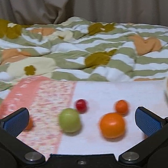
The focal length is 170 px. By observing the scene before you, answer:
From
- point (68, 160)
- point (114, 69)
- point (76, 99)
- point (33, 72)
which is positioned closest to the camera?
point (68, 160)

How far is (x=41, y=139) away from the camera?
0.354 meters

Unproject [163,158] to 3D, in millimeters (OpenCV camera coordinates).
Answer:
(33, 32, 58)

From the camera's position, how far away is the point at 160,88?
448mm

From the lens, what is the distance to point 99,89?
47.2cm

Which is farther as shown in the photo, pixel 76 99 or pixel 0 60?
pixel 0 60

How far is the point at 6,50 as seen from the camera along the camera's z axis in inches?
39.38

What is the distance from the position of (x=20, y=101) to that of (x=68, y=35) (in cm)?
84.2

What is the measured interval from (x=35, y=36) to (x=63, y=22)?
0.380 m

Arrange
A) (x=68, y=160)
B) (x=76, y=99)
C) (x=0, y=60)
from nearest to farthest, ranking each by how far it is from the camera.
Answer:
(x=68, y=160)
(x=76, y=99)
(x=0, y=60)

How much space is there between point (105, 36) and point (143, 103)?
0.832m

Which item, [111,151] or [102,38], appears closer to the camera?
[111,151]

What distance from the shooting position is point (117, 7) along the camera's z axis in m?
1.390

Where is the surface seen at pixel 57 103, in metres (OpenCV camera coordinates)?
(-0.071, 0.053, 0.441)

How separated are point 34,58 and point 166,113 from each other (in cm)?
76.6

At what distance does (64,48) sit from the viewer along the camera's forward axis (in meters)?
1.021

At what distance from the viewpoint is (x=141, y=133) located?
0.345m

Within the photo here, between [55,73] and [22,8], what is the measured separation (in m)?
0.889

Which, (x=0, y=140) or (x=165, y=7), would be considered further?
(x=165, y=7)

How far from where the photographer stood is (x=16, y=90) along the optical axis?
0.475m

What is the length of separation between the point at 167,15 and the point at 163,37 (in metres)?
0.523

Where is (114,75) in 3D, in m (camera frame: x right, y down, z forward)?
(0.142, -0.038, 0.754)

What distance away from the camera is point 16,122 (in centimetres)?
11.9
